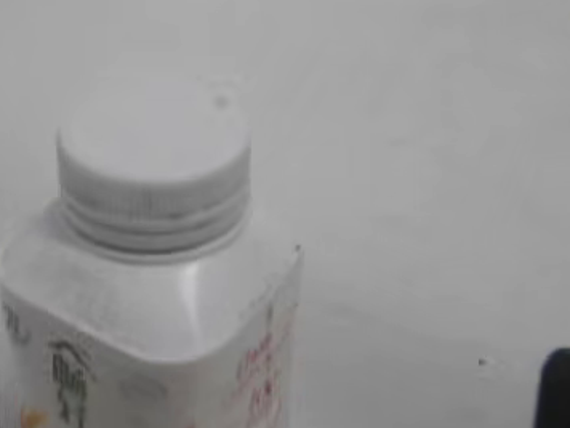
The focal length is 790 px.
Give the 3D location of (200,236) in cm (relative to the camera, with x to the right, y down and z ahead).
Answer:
(-1.7, 0.5, 15.9)

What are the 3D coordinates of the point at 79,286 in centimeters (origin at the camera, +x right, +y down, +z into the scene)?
(-4.2, 1.5, 16.1)

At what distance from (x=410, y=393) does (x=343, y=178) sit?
0.385 ft

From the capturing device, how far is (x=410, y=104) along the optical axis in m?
0.402

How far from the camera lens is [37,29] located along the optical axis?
433mm

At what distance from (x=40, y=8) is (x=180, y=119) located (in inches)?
12.97

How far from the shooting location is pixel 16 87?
0.382 metres

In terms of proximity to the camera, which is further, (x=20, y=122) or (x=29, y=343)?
(x=20, y=122)

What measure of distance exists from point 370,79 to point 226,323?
282 mm

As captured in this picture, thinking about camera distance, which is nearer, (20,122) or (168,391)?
(168,391)

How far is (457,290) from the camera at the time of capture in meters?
0.291

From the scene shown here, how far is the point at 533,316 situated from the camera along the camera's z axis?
28.5 cm

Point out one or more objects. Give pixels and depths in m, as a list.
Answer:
- bottle (151, 422): 0.165 m

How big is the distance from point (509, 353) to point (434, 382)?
31mm

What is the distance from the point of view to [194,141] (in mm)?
158

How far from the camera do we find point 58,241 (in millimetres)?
166

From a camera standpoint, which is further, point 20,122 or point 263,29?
point 263,29

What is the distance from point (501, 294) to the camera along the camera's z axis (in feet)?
0.958
